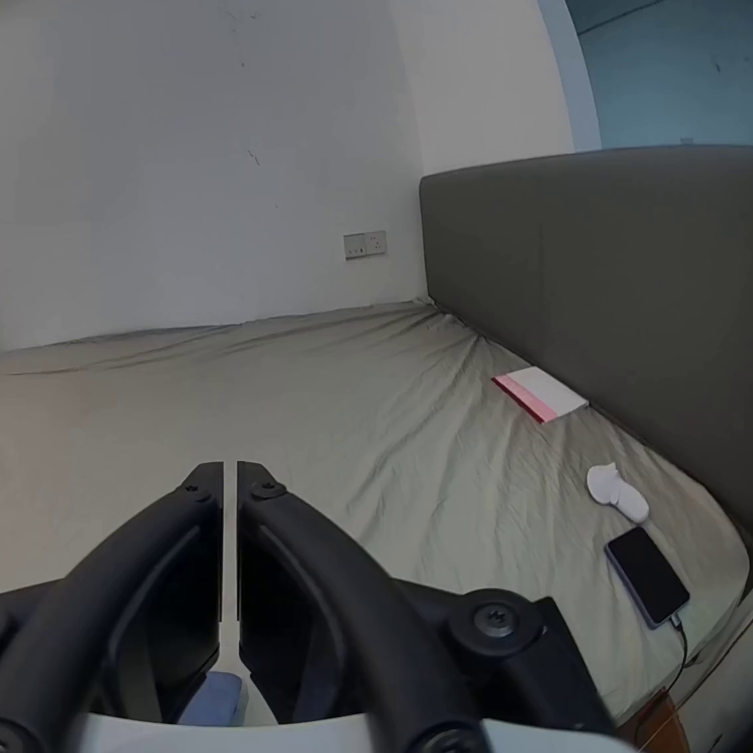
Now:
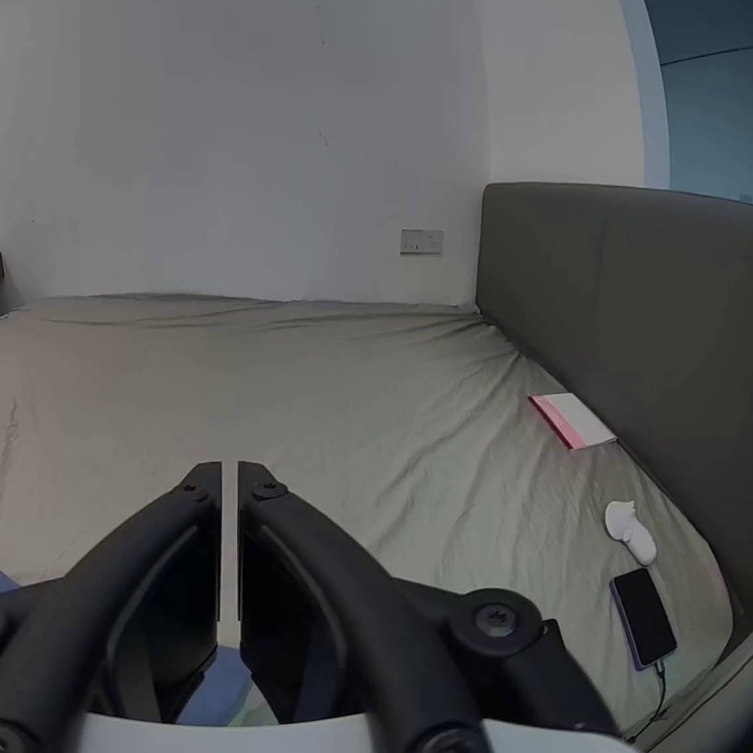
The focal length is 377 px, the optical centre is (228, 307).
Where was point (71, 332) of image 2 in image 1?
[32, 383]
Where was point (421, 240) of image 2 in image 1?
[364, 243]
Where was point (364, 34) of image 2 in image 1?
[282, 49]
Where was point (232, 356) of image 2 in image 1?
[191, 386]
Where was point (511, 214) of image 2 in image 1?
[450, 202]
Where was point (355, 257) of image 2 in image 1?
[302, 269]
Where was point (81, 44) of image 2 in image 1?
[10, 94]
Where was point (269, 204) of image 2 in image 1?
[210, 230]
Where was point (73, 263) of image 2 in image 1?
[27, 314]
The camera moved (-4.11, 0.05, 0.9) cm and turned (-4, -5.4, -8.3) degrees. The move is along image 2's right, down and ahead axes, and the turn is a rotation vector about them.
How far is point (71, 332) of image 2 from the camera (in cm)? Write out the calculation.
Match in image 1: (32, 383)
Lens distortion: too large to triangulate
Depth by eye ~ 124.7 cm
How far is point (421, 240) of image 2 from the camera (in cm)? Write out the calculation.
Match in image 1: (364, 243)
Lens distortion: too large to triangulate
Depth by eye ~ 131.9 cm
